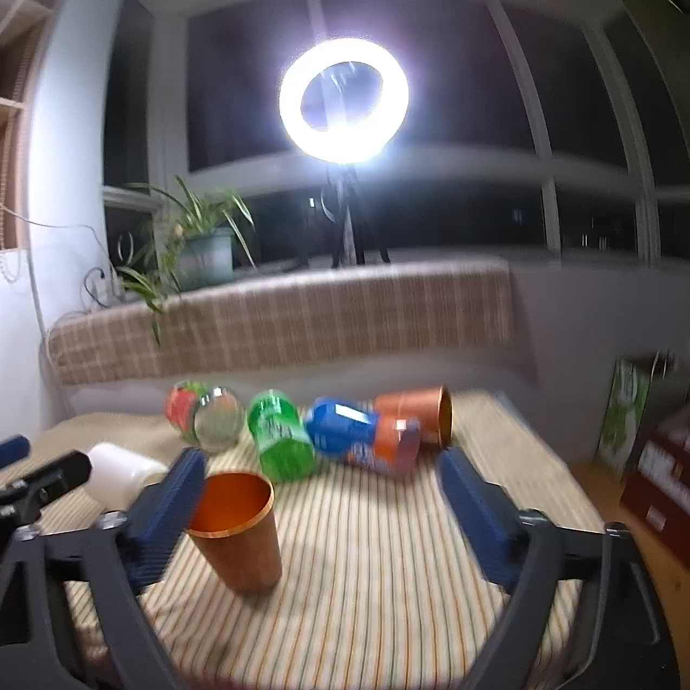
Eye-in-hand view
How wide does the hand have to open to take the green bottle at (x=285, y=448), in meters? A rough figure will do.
About 0.06 meters across.
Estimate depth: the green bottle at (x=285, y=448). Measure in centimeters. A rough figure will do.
The camera is 33 centimeters from the green bottle at (x=285, y=448).
